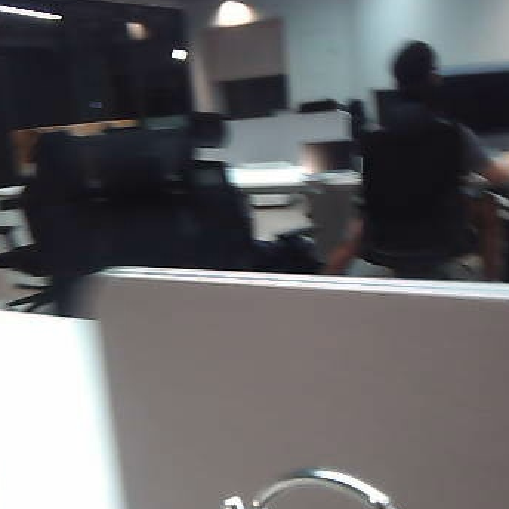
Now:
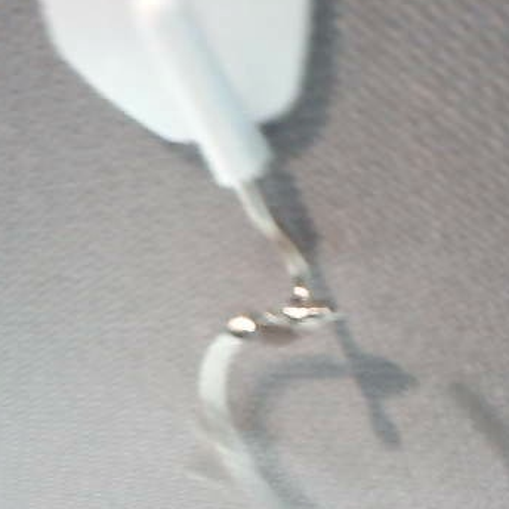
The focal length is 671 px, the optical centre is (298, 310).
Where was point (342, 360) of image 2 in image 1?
out of view
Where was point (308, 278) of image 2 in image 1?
out of view
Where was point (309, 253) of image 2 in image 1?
out of view
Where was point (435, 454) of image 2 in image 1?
out of view
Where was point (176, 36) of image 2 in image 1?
out of view
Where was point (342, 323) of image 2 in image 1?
out of view
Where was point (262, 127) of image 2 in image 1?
out of view
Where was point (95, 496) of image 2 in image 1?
out of view
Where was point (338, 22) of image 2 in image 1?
out of view
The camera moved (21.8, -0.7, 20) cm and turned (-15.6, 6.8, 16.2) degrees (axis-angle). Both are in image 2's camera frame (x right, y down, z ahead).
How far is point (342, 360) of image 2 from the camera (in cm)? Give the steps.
Match in image 1: out of view, so can't triangulate
Estimated depth ≈ 10.7 cm
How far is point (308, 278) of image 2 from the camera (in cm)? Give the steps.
Match in image 1: out of view, so can't triangulate
Estimated depth ≈ 9.8 cm
